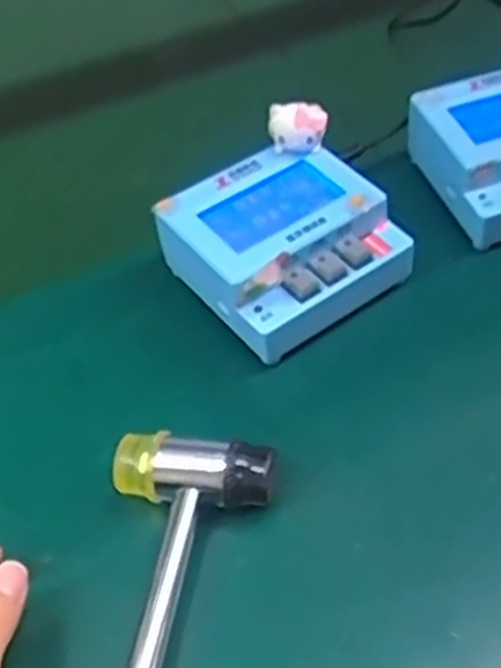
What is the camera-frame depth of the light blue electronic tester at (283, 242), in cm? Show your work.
Edge pixels: (197, 296), (375, 184)
Actual size across the line of sight ~ 11.3 cm
Size in pixels = sqrt((375 - 197)**2 + (296 - 184)**2) = 210 px
Focal length ~ 840 px
Depth = focal length * actual size / size in pixels = 840 * 11.3 / 210 = 45.2 cm
